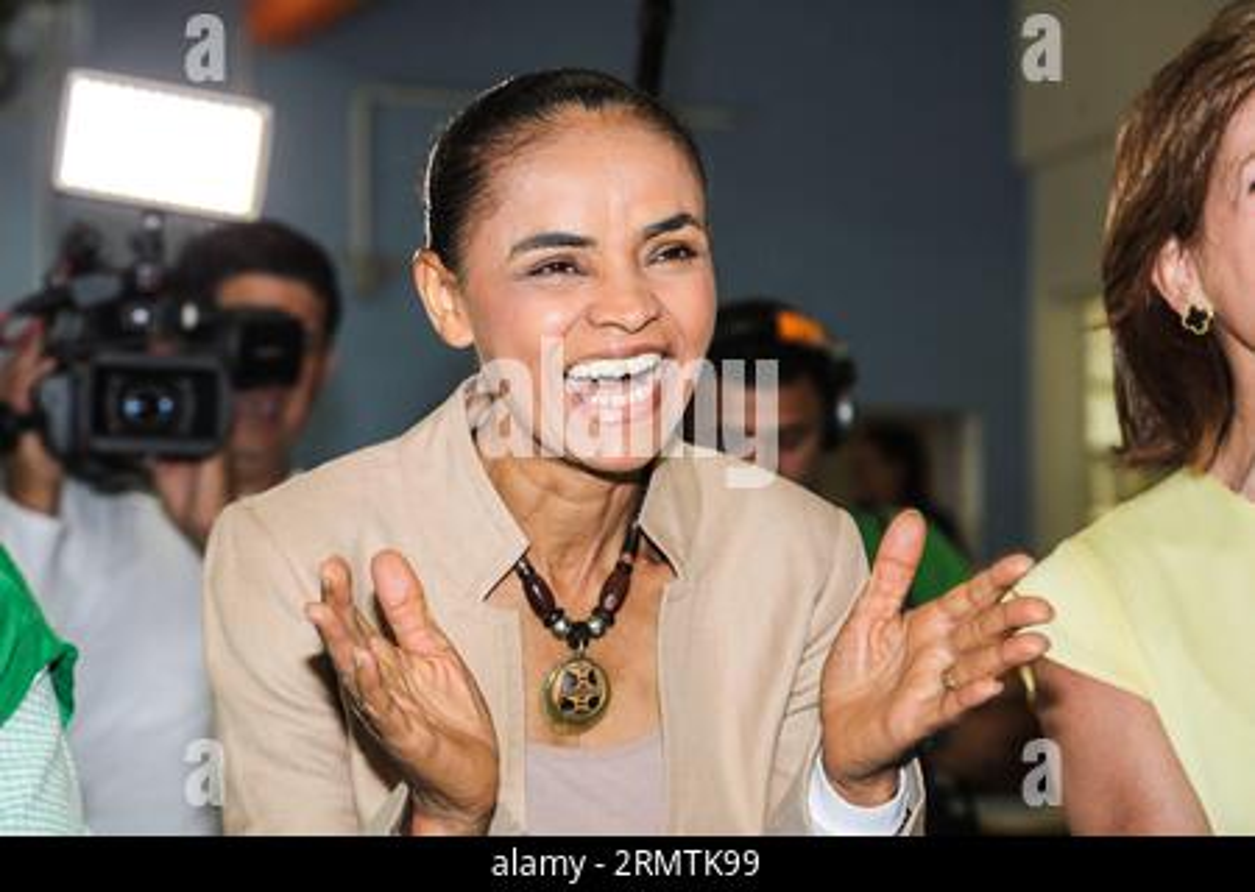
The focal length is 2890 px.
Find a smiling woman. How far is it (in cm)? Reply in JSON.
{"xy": [575, 547], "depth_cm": 188.4}
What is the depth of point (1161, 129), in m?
1.819
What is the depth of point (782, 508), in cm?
192.0
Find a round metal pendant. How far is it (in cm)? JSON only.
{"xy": [575, 692], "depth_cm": 182.9}
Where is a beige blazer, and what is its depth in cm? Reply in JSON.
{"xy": [461, 553], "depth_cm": 183.6}
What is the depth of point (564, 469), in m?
1.869
